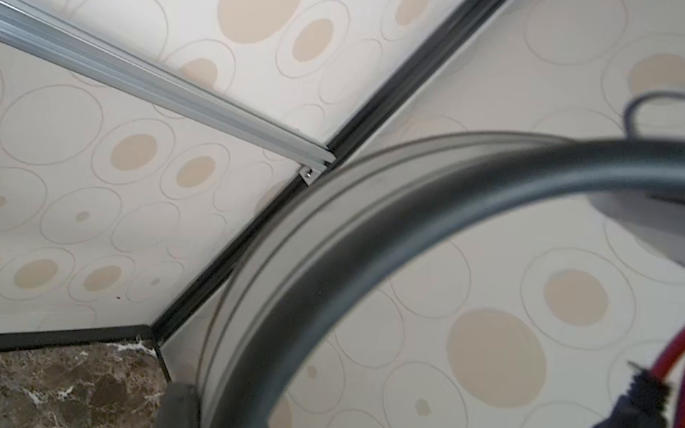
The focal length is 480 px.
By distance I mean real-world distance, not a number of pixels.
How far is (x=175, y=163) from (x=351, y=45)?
0.27 meters

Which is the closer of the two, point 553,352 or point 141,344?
point 553,352

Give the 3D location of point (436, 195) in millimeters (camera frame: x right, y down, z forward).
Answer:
(12, -3, 74)

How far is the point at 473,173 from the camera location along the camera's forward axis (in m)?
0.07

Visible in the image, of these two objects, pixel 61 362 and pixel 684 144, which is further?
pixel 61 362

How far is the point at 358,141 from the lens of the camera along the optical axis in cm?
76.3

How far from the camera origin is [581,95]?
2.210 ft

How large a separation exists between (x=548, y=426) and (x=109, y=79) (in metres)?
0.60

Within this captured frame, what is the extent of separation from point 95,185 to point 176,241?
0.703 ft

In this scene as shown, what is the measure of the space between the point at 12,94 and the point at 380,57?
0.49 m

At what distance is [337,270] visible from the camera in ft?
0.23

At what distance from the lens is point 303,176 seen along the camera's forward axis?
780 millimetres

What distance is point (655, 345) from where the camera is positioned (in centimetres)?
63.0

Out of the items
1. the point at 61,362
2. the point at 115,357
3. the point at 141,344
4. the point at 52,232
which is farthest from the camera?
the point at 141,344

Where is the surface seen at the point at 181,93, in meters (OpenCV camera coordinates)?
(-0.160, -0.112, 0.451)

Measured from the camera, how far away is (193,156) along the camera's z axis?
59.2cm

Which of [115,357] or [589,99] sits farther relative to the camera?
[115,357]

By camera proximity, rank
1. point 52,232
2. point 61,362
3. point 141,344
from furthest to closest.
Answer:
1. point 141,344
2. point 61,362
3. point 52,232

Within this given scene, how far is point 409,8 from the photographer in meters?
0.64

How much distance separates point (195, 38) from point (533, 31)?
18.35 inches

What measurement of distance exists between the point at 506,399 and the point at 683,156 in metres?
0.64

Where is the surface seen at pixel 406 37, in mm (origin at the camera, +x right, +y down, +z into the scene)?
(84, -232, 691)

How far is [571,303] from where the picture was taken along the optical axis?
25.99 inches
